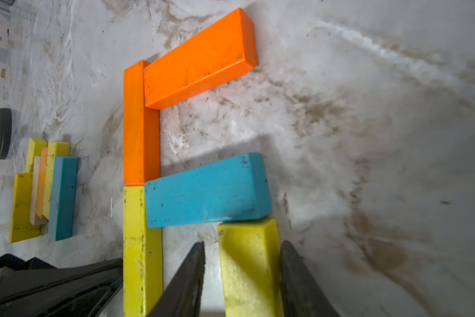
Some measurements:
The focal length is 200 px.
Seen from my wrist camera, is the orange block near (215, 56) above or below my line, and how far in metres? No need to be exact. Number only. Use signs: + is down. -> -0.08
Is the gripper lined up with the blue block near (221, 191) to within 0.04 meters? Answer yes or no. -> Yes
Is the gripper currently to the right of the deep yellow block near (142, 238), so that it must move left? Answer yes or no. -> Yes
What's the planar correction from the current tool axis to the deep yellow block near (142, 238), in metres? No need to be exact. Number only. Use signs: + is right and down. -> (-0.07, 0.03)
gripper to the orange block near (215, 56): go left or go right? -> left
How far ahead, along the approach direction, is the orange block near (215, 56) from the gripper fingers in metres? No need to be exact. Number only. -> 0.06
